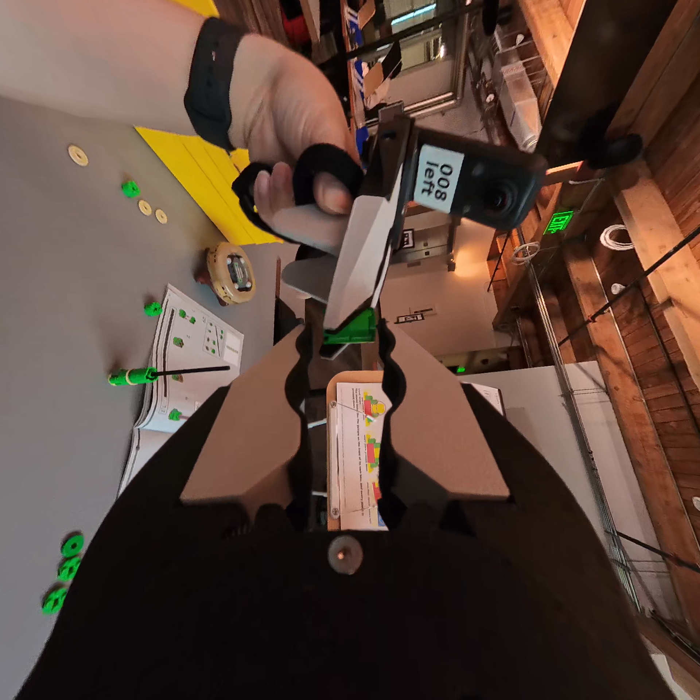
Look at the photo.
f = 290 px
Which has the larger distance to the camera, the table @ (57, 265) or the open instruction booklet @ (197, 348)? open instruction booklet
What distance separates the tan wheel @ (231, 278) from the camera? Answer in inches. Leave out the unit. 18.4
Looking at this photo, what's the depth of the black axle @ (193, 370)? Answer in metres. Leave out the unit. 0.295
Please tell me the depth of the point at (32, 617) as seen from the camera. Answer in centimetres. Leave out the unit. 23.0
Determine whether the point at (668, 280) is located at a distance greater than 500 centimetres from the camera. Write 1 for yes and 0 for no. 0
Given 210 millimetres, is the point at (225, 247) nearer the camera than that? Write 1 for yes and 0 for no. 0
